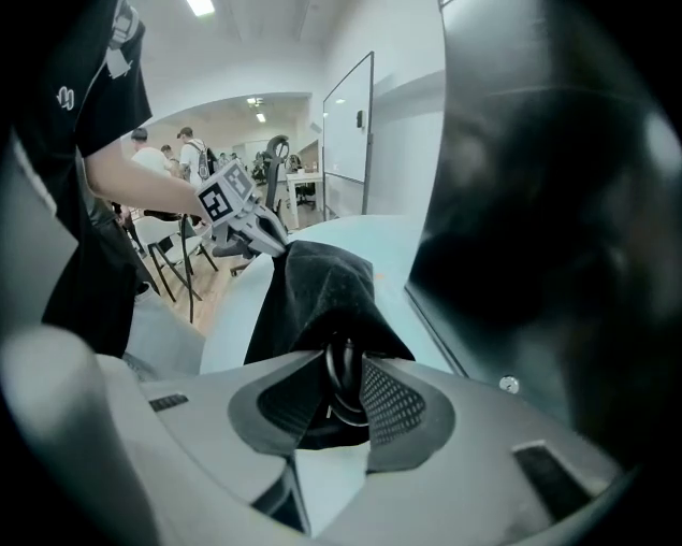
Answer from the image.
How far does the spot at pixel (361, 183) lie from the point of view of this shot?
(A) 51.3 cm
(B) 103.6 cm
B
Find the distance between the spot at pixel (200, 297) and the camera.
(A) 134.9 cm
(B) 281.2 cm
A
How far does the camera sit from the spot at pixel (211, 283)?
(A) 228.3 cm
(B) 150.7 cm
B
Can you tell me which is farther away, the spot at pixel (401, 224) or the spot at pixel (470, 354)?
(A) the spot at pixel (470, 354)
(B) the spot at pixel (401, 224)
B
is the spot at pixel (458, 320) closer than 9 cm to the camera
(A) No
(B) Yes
A
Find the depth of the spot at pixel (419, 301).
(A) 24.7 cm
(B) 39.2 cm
A
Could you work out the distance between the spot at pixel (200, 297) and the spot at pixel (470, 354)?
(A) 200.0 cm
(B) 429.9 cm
A
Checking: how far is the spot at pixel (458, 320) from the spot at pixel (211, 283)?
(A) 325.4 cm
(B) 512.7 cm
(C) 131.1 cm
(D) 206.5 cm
D
